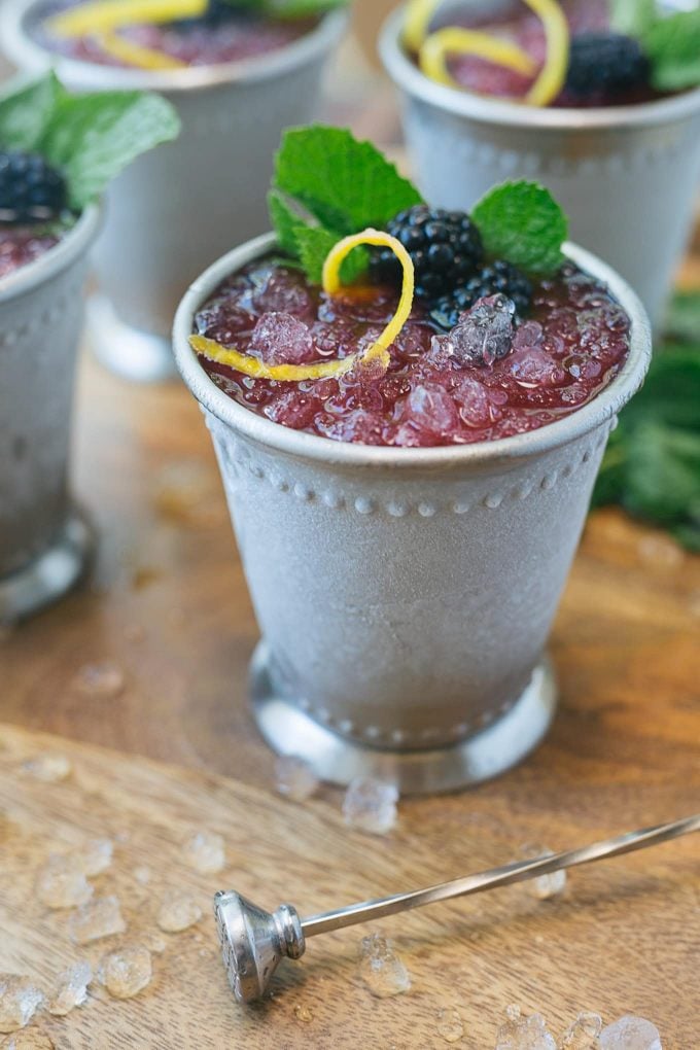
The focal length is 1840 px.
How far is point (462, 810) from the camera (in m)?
0.365
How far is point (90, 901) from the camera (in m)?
0.346
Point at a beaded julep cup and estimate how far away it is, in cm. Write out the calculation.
Pixel: (406, 572)
Edge pixels: (267, 237), (414, 791)
Apparent size = √((414 − 267)² + (791 − 237)²) = 573 px
True size ≈ 10.6 cm
Distance = focal length × true size / apparent size = 1840 × 10.6 / 573 = 34.0 cm
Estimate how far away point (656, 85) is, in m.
0.441
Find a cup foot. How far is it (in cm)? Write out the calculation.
Pixel: (405, 764)
Edge pixels: (261, 732), (538, 742)
Apparent size = √((538 − 261)² + (742 − 732)²) = 277 px
True size ≈ 5.6 cm
Distance = focal length × true size / apparent size = 1840 × 5.6 / 277 = 37.2 cm
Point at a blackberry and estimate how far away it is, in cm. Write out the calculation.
Pixel: (431, 250)
Edge pixels: (371, 264), (481, 239)
Apparent size = √((481 − 371)² + (264 − 239)²) = 113 px
True size ≈ 2.1 cm
Distance = focal length × true size / apparent size = 1840 × 2.1 / 113 = 34.2 cm
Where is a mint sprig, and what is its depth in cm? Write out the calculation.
Pixel: (333, 196)
Edge pixels: (304, 267), (356, 139)
Apparent size = √((356 − 304)² + (267 − 139)²) = 138 px
True size ≈ 2.7 cm
Distance = focal length × true size / apparent size = 1840 × 2.7 / 138 = 36.0 cm
